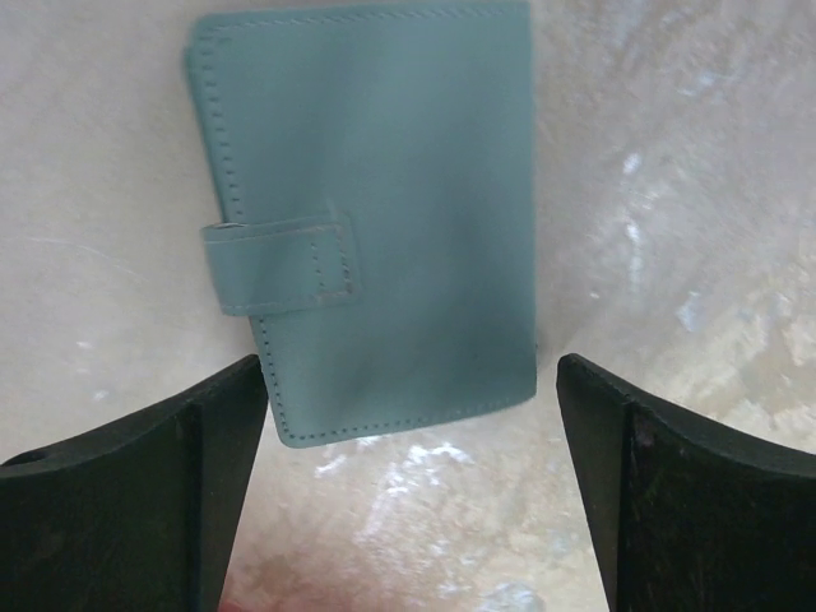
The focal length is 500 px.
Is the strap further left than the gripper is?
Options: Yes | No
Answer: Yes
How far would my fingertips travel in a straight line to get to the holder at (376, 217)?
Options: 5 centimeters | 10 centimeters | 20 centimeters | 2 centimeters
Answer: 5 centimeters
